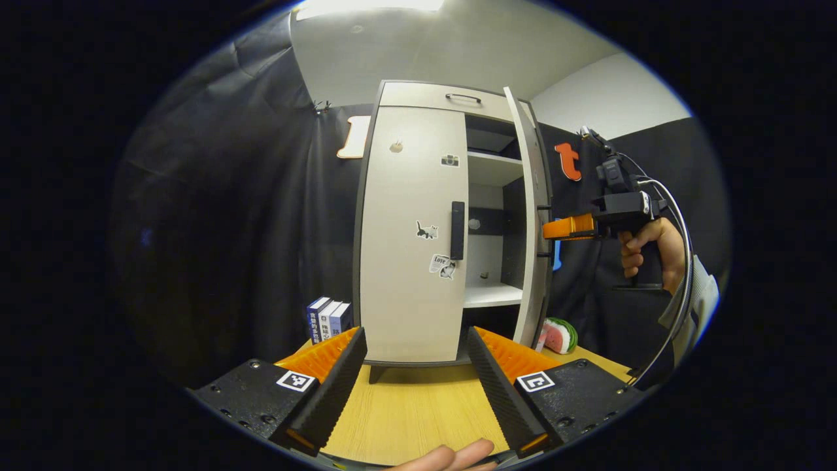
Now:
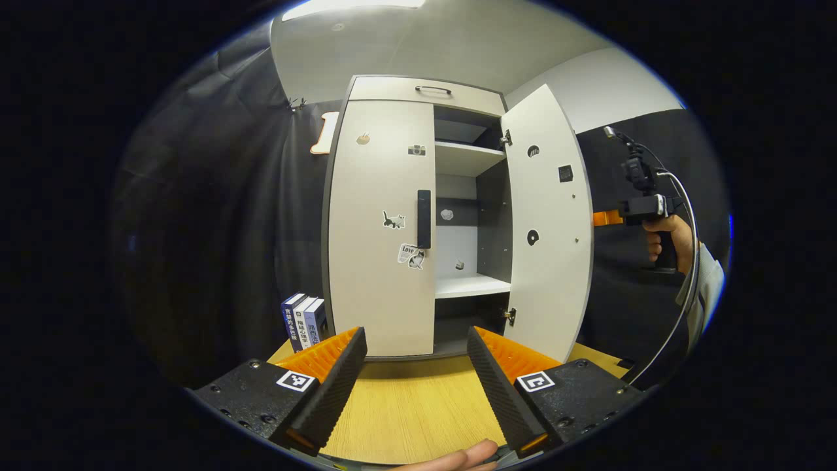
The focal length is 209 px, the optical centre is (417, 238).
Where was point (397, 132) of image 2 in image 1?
[430, 141]
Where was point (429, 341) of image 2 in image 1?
[452, 349]
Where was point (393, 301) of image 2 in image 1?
[422, 309]
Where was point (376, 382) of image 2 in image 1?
[396, 387]
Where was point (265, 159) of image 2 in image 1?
[291, 162]
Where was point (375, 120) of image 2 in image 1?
[407, 128]
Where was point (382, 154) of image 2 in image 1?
[416, 163]
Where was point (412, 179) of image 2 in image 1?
[445, 189]
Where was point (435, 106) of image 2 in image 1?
[467, 115]
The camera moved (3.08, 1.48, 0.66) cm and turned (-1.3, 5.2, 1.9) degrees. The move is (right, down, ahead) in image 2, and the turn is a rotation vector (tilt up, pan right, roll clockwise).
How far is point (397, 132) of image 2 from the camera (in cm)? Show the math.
In image 1: (430, 141)
Lens distortion: too large to triangulate
Estimated depth ≈ 46.7 cm
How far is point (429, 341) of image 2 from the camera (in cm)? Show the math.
In image 1: (452, 349)
Lens distortion: too large to triangulate
Estimated depth ≈ 48.8 cm
